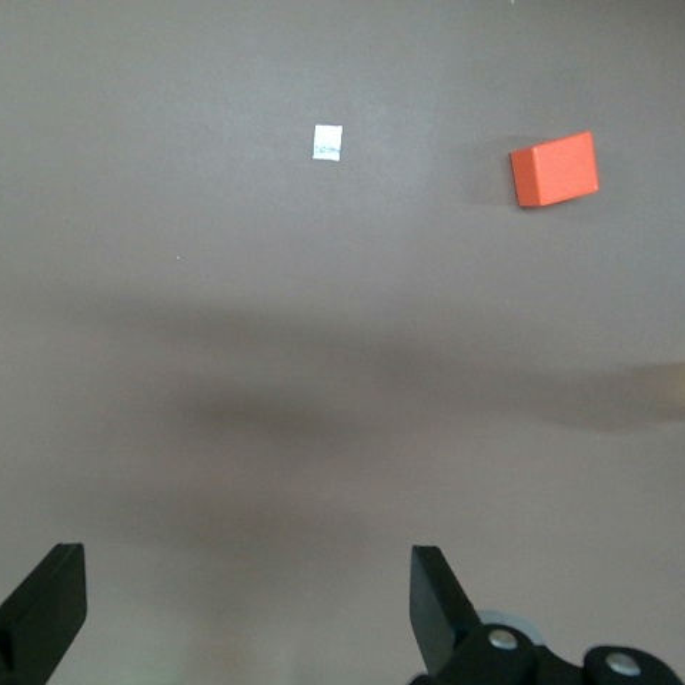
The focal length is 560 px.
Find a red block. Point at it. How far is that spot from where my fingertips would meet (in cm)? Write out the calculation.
Where the fingertips would meet: at (249, 557), depth ≈ 16.4 cm
Red block: at (554, 170), depth ≈ 45.1 cm
Ahead = object depth - fingertip depth = 45.1 - 16.4 = 28.7 cm
Right of the fingertips ≈ 23.2 cm
Down from the fingertips ≈ -20.9 cm
Total distance = sqrt(ahead^2 + right^2 + down^2) = sqrt(28.7^2 + 23.2^2 + (-20.9)^2) = 42.4 cm
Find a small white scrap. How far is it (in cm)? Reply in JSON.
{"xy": [328, 136], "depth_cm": 49.2}
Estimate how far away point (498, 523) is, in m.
0.583
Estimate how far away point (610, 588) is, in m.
0.601
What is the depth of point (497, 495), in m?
0.575
